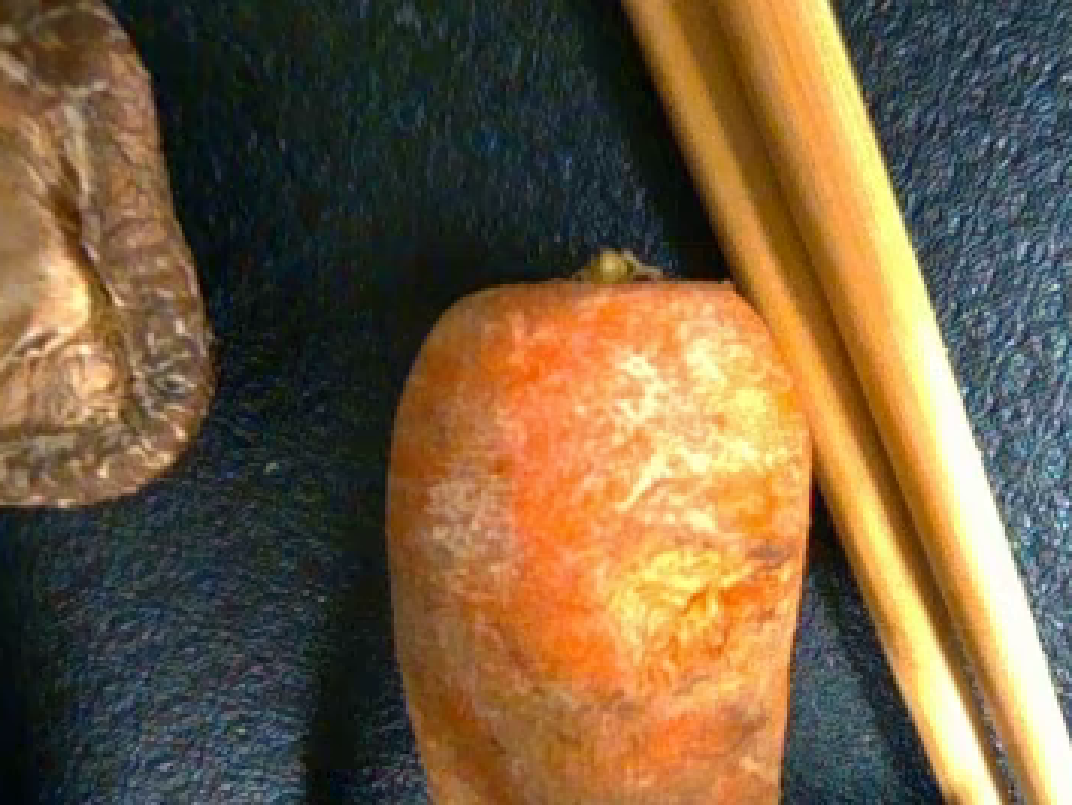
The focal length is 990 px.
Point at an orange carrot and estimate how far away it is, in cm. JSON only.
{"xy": [598, 497], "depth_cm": 6.0}
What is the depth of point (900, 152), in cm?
8.3
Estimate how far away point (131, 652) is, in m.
0.096
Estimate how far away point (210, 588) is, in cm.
9.4
